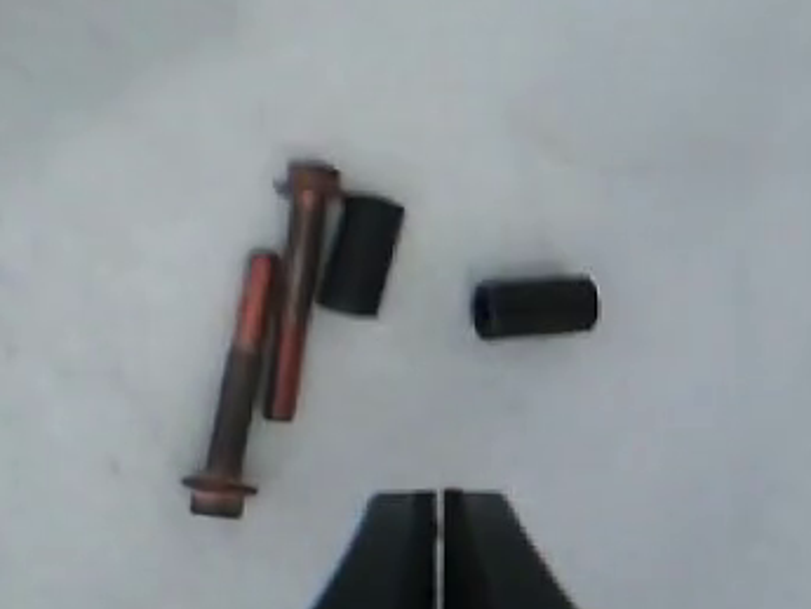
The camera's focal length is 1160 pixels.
Would the bolt @ (219, 485) have to move leftward in the picture to reach its centre?
no
If the image were flipped only top to bottom, which side of the bolt @ (219, 485) would the short black metal sleeve @ (365, 243) be on, left or right?
right
